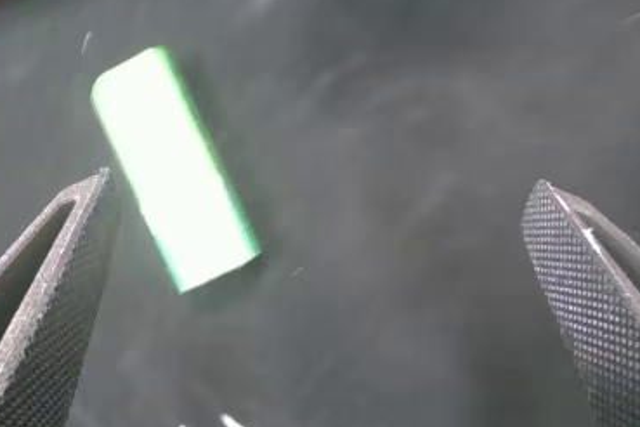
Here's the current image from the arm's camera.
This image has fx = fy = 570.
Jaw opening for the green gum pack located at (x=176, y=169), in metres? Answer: 0.031 m
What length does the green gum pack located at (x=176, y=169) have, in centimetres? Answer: 8.2 cm
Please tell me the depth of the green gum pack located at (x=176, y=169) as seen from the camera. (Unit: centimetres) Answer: 19.5 cm
